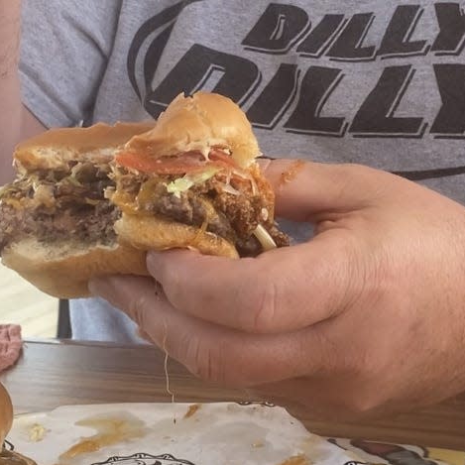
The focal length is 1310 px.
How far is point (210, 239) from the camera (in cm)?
45.4
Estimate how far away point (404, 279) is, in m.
0.449
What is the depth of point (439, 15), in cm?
61.7
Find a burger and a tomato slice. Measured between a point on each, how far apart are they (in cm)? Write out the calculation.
Burger: pixel (131, 196), depth ≈ 45.9 cm
Tomato slice: pixel (174, 162), depth ≈ 45.5 cm
Gap in the image plane ≈ 1.9 cm
Depth gap = 45.9 - 45.5 = 0.4 cm
Distance = sqrt(gap in the image plane^2 + depth gap^2) = sqrt(1.9^2 + 0.4^2) = 1.9 cm
